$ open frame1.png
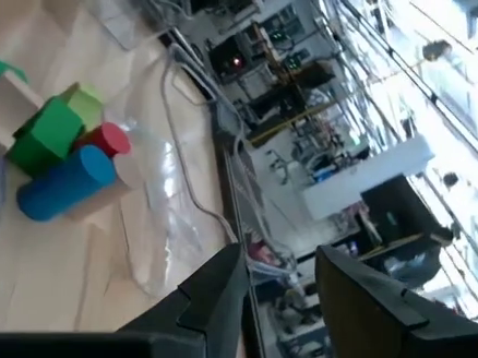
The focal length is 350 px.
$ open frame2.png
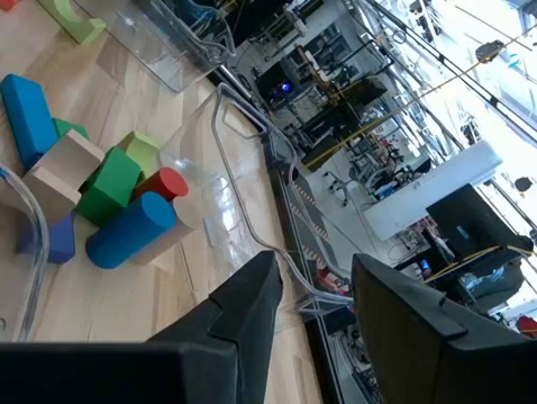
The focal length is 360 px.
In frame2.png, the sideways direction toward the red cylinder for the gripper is left.
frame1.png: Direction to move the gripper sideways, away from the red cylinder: right.
